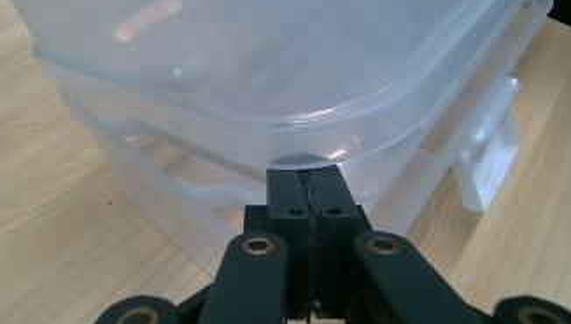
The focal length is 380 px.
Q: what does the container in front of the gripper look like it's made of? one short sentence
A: It looks like translucent plastic.
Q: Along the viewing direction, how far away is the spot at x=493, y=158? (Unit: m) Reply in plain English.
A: It's roughly 0.247 meters from the lens.
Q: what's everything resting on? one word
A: Table
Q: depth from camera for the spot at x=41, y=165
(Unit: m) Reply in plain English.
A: 0.266 meters from the camera.
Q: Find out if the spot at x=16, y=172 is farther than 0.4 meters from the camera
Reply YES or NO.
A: NO
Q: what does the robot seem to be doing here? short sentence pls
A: It seems to be handling the lid of a box, perhaps to open or close it.
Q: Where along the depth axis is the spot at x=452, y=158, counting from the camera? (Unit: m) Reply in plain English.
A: About 0.212 meters from the camera.
